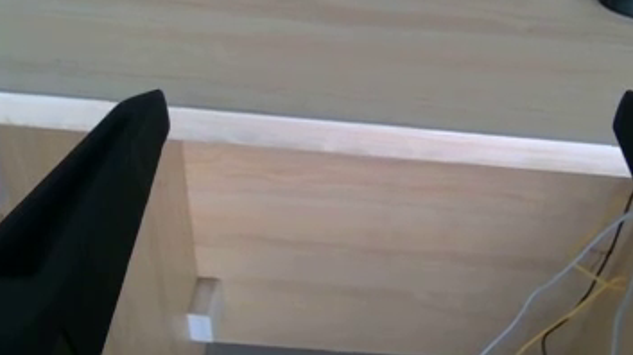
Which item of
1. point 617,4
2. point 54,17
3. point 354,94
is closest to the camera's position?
point 354,94

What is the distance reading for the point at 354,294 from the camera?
3.676 feet

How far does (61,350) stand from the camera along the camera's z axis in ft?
0.283

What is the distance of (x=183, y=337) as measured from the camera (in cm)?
105.8

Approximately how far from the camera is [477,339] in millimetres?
1188

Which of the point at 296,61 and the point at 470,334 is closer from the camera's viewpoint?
the point at 296,61

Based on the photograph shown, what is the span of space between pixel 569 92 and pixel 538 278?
32.46 inches

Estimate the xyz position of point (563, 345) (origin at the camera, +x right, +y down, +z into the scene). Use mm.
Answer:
(488, 329, 1143)

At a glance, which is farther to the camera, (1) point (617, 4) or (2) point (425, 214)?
(2) point (425, 214)

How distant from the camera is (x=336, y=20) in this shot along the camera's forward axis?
0.347 metres

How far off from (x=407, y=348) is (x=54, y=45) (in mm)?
1062

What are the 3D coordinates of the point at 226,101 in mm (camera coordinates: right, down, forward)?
(-41, -36, 278)

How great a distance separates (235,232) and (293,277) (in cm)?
15.1

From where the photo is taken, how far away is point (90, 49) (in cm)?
30.9

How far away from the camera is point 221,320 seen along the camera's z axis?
117.9 cm

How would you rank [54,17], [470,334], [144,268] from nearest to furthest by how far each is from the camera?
[54,17], [144,268], [470,334]

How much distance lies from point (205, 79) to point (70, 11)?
0.109 metres

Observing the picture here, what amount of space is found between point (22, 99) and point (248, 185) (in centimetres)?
67.4

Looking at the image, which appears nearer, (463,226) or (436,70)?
(436,70)

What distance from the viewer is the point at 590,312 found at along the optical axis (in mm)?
1057

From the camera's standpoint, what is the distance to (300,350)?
4.015 feet

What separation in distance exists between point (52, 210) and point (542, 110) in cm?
24.6

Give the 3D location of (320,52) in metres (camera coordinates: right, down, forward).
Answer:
(0.003, -0.067, 0.316)
